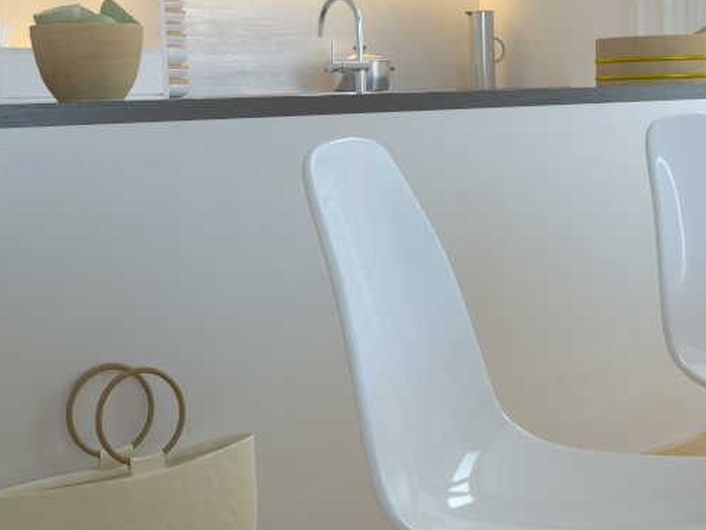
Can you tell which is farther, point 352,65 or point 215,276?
point 352,65

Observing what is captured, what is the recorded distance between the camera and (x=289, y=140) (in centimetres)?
252

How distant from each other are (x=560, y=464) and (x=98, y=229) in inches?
40.0

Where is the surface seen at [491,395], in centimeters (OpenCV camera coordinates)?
(19, 18, 171)

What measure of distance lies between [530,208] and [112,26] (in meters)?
1.08

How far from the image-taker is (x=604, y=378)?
10.4 ft

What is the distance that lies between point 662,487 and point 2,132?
1.25m

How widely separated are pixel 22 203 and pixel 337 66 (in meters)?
0.75

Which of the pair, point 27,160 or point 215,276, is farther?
point 215,276

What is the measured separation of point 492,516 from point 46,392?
1027 millimetres

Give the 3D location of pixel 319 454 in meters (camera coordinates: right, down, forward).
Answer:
(-0.07, 0.39, 2.63)

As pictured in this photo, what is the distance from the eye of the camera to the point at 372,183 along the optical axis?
158 centimetres

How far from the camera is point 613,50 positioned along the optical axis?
3.51m

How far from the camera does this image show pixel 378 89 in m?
5.32

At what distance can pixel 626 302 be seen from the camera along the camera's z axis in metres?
3.19

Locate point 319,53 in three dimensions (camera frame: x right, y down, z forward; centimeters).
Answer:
(-14, -91, 546)

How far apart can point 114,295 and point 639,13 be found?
3.42 metres

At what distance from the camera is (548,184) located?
117 inches

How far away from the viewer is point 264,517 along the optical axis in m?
2.56

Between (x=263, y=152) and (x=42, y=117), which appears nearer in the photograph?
(x=42, y=117)

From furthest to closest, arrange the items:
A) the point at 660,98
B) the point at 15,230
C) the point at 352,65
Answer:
1. the point at 660,98
2. the point at 352,65
3. the point at 15,230

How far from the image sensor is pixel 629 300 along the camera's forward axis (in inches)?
126

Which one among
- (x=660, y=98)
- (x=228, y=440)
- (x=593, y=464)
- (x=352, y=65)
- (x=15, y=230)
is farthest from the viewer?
(x=660, y=98)
